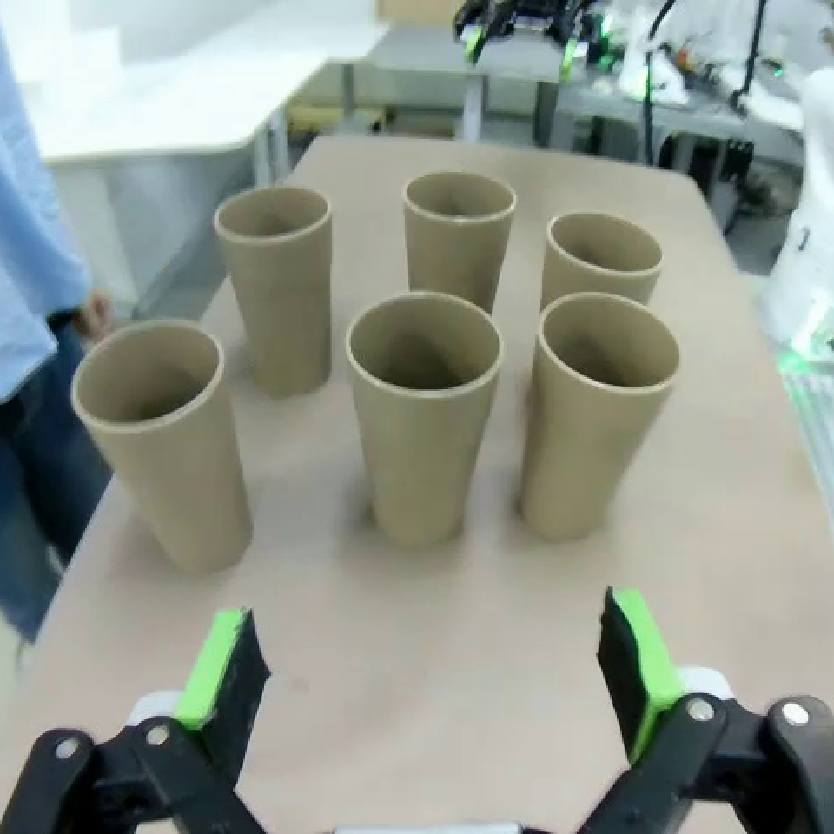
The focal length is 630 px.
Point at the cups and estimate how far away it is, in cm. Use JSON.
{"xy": [421, 419], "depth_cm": 32.1}
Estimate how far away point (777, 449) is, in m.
0.481
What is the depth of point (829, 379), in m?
0.745
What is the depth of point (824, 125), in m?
0.599
